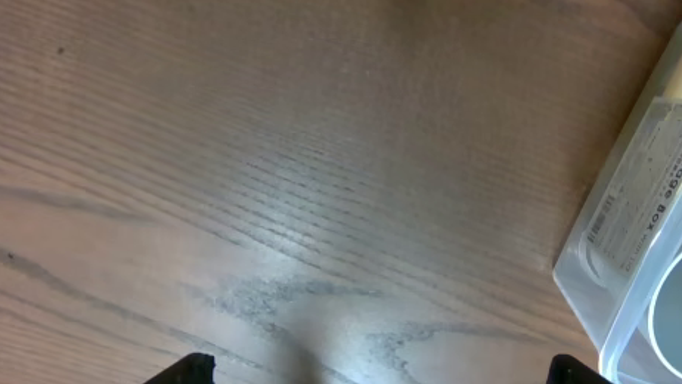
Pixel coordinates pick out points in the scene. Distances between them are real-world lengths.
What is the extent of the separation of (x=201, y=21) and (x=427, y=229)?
0.167 metres

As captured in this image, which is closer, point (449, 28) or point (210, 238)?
point (449, 28)

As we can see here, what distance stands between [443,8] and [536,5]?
4.8 cm

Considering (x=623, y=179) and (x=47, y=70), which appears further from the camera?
(x=47, y=70)

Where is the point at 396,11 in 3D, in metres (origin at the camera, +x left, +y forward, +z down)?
(-0.029, 0.251, -0.094)

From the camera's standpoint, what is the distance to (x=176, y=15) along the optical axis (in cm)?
25.9

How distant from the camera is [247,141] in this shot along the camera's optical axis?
0.273 metres

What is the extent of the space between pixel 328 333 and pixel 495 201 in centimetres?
13.0

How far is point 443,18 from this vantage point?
25.0 cm

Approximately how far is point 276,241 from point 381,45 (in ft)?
0.413

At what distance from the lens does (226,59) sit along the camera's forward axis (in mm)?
263

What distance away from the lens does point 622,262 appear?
202 millimetres

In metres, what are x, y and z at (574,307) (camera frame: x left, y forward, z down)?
(-0.122, 0.240, 0.061)

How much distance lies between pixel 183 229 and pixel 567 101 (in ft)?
0.755

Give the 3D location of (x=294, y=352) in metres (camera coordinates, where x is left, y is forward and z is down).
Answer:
(0.029, 0.304, 0.102)

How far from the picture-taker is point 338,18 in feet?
0.833

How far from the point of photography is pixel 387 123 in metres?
0.265

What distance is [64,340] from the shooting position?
313 mm

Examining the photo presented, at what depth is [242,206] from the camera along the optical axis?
282 millimetres

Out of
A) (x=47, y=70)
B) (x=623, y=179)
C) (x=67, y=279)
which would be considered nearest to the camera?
(x=623, y=179)

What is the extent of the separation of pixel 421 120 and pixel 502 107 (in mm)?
45

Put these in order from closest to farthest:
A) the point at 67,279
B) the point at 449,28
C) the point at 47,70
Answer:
the point at 449,28 → the point at 47,70 → the point at 67,279
